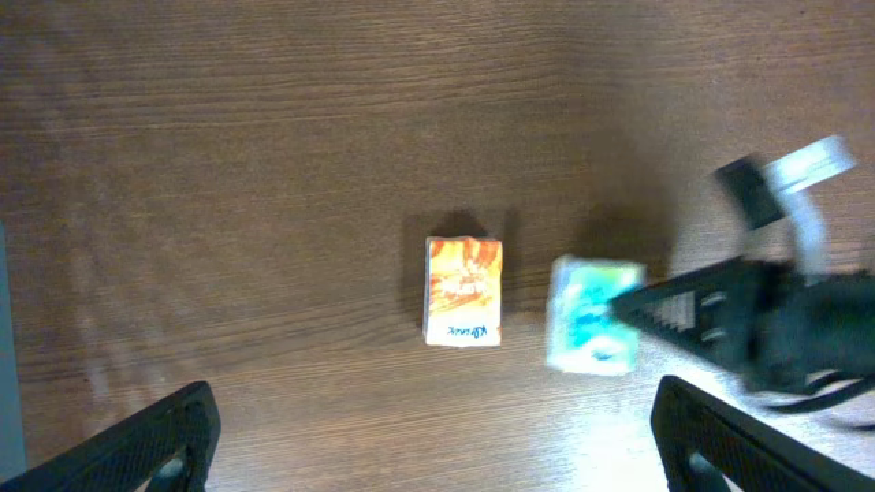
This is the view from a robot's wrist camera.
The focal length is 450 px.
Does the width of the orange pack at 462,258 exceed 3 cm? yes
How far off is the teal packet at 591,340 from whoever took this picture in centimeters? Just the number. 30.9
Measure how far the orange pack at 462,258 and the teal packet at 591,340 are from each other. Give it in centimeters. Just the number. 10.7
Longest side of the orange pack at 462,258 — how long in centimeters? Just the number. 7.5
